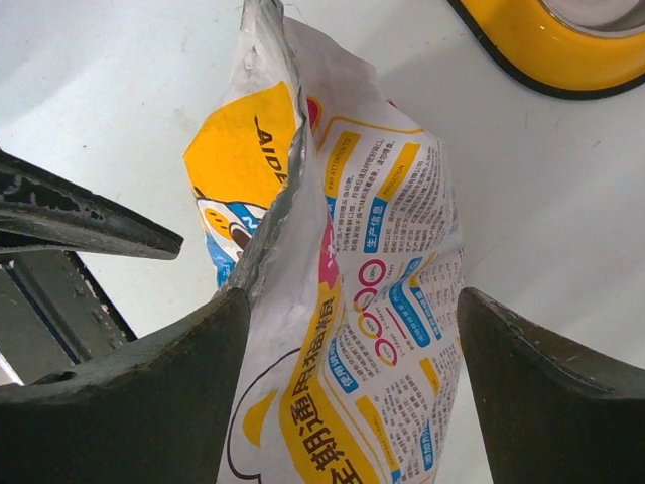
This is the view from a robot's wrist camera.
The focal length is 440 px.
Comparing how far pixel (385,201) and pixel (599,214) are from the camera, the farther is pixel (599,214).
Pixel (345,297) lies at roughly 25.1 cm from the camera.
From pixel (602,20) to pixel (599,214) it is 16.8 cm.
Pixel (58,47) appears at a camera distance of 42.2 cm.
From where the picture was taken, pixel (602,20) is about 35.5 cm away.
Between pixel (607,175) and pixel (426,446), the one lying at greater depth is pixel (607,175).
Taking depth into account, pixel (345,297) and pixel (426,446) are 10.5 cm apart.
